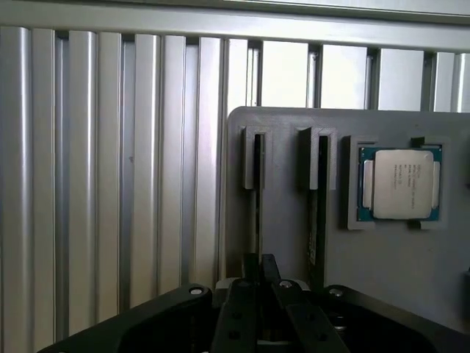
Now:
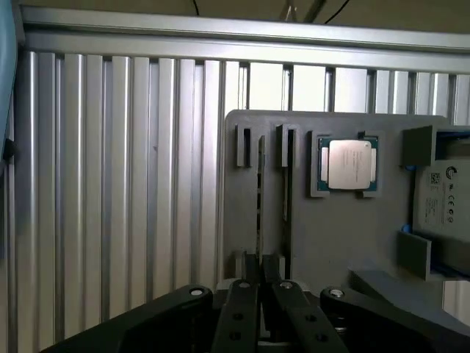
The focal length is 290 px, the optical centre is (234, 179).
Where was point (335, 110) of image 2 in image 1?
[381, 107]
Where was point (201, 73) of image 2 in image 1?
[195, 55]
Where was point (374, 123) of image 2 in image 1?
[435, 126]
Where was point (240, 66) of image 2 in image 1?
[249, 46]
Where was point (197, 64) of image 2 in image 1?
[189, 42]
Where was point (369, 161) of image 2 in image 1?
[431, 179]
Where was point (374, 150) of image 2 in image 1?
[437, 164]
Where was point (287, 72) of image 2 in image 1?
[313, 54]
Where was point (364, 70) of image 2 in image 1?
[420, 53]
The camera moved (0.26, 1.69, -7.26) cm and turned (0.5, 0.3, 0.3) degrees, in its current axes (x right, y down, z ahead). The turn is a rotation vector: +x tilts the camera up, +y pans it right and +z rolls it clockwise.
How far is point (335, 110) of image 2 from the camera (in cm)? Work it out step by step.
Same point in image 1: (381, 107)
Lens distortion: small
With the camera's turn undone = (381, 107) rotated by (-0.5, -0.3, -0.3) degrees = (378, 109)
Shift in x = 378 - 335 = 43 px
Pixels from centre = 378 - 234 = 144 px
Depth = (focal length * move right - pixels from centre * move ahead) / shift = (290 * 0.26 - 144 * (-7.26)) / 43 = (75.4 - (-1045.44)) / 43 = 1120.84 / 43 = 26.1 cm
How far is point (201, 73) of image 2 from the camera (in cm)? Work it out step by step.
Same point in image 1: (195, 55)
Lens distortion: small
With the camera's turn undone = (195, 55) rotated by (-0.5, -0.3, -0.3) degrees = (193, 58)
Shift in y = 58 - 73 = -15 px
Pixels from centre = 58 - 179 = -121 px
Depth = (focal length * move down - pixels from centre * move ahead) / shift = (290 * 1.69 - (-121) * (-7.26)) / (-15) = (490.1 - 878.46) / (-15) = -388.36 / (-15) = 25.9 cm
